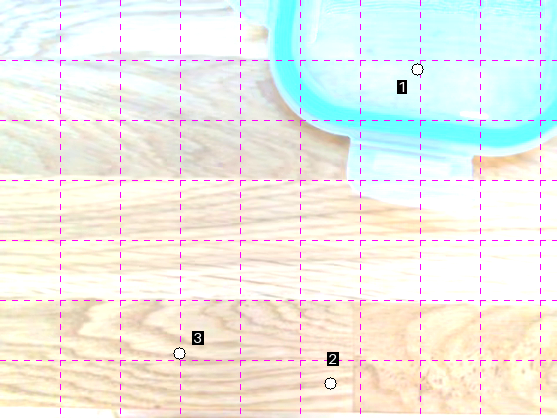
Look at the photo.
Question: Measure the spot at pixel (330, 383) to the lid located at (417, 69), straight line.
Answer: Just about 13.3 centimeters.

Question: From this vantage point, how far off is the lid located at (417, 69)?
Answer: About 21.7 centimeters from the camera.

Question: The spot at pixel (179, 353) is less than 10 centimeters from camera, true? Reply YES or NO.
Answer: NO

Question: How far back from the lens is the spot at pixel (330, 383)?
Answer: Roughly 21.0 centimeters.

